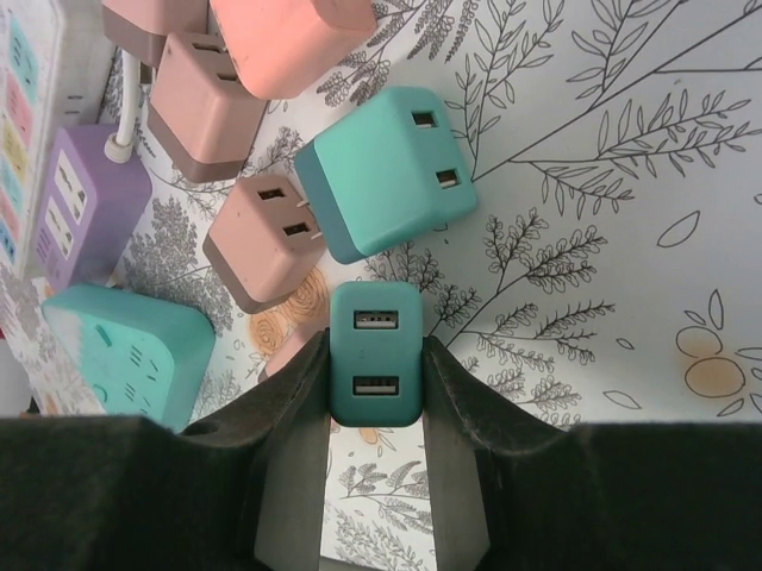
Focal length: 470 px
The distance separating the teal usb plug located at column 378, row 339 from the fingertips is 2.2 cm.
